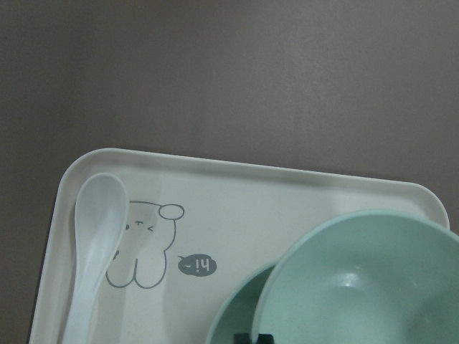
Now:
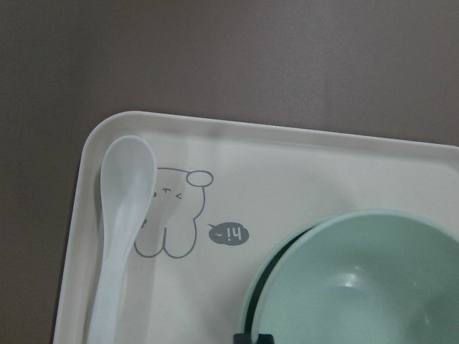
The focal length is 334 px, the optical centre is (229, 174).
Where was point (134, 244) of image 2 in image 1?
[106, 274]
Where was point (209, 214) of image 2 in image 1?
[179, 246]
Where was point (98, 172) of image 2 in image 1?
[73, 207]
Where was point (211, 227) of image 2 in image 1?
[181, 259]
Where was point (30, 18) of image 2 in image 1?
[16, 57]
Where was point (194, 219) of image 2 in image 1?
[165, 251]
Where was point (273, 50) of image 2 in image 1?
[246, 89]
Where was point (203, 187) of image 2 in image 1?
[174, 220]
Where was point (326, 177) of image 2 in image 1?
[293, 211]
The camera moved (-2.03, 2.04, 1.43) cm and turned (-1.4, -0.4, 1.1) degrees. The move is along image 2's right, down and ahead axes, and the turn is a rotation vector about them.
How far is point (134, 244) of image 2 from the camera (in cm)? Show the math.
In image 1: (106, 274)
Lens distortion: small
With the camera's turn undone = (106, 274) rotated by (1.4, 0.4, -1.1) degrees = (111, 267)
Shift in x = 111 − 134 = -23 px
Pixels from centre = 111 − 229 = -118 px
Depth = (focal length × move right − pixels from centre × move ahead) / shift = (334 × (-2.03) − (-118) × 1.43) / (-23) = (-678.02 − (-168.74)) / (-23) = -509.28 / (-23) = 22.1 cm
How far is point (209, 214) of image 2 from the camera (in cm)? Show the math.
In image 1: (179, 246)
Lens distortion: small
With the camera's turn undone = (179, 246) rotated by (1.4, 0.4, -1.1) degrees = (183, 238)
Shift in x = 183 − 209 = -26 px
Pixels from centre = 183 − 229 = -46 px
Depth = (focal length × move right − pixels from centre × move ahead) / shift = (334 × (-2.03) − (-46) × 1.43) / (-26) = (-678.02 − (-65.78)) / (-26) = -612.24 / (-26) = 23.5 cm
